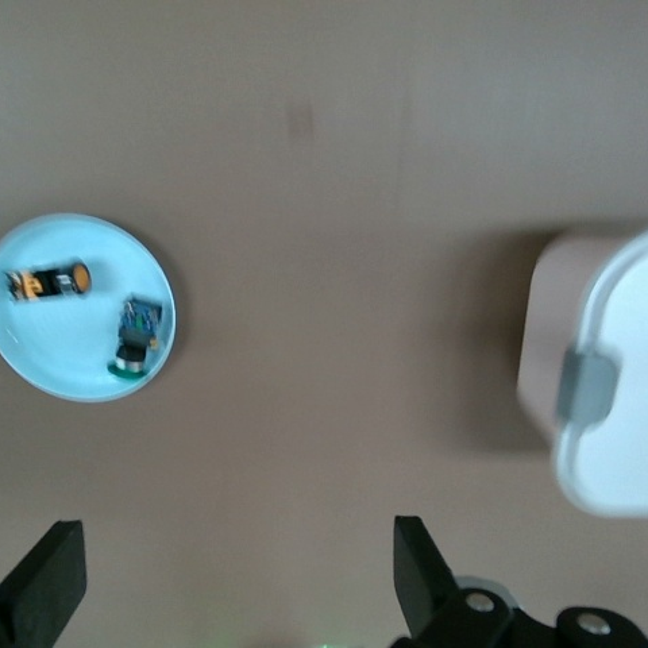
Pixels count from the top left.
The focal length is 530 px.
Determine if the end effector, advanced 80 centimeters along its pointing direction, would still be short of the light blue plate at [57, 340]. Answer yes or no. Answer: no
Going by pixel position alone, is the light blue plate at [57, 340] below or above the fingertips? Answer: above
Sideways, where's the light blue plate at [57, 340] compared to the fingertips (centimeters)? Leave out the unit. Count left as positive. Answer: 21.4
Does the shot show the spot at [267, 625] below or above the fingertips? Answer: below
